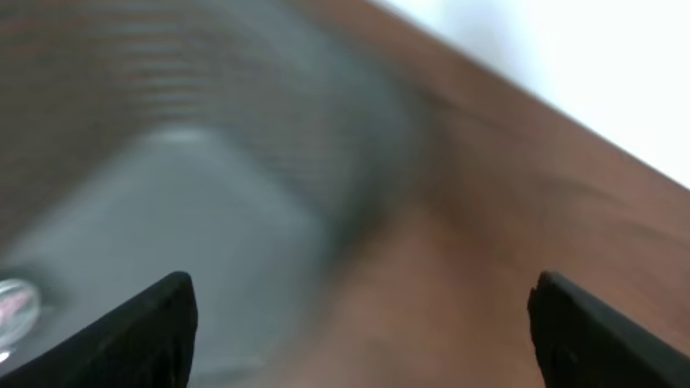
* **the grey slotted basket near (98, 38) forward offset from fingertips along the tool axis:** 30 cm.
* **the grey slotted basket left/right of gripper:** Left.
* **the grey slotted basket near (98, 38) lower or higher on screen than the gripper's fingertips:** Higher.
